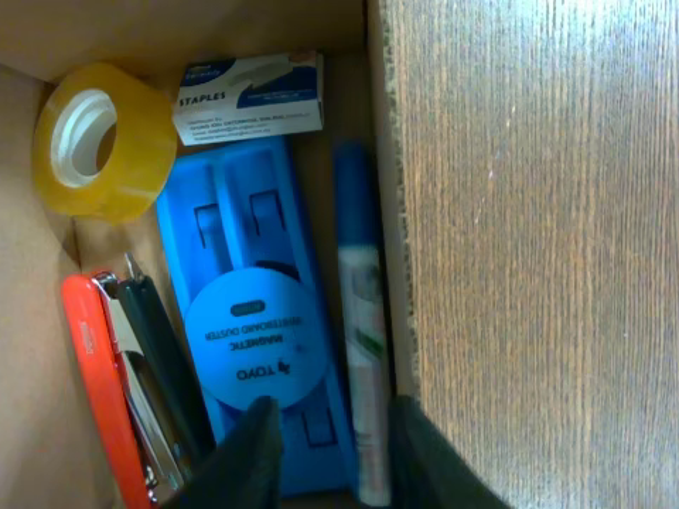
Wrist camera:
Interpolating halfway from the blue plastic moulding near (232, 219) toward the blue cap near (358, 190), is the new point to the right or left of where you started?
right
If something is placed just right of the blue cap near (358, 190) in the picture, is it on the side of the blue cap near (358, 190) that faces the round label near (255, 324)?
no
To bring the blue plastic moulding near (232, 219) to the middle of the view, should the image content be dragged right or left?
right
